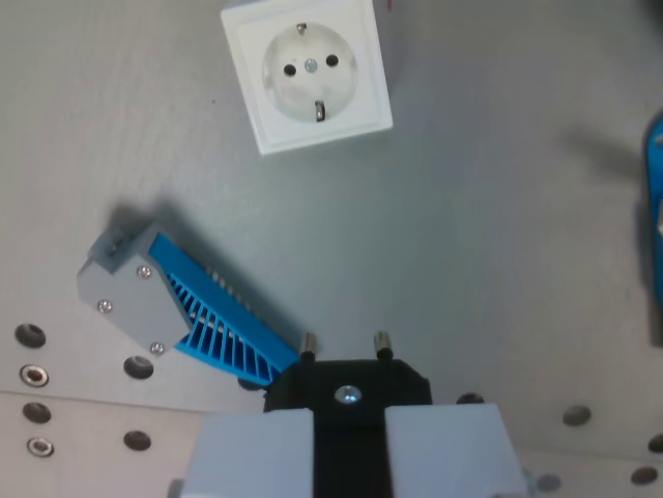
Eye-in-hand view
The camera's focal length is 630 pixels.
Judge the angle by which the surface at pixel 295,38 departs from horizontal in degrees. 47
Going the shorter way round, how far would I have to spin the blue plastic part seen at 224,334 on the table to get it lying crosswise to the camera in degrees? 50
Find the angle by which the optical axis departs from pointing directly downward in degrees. 27
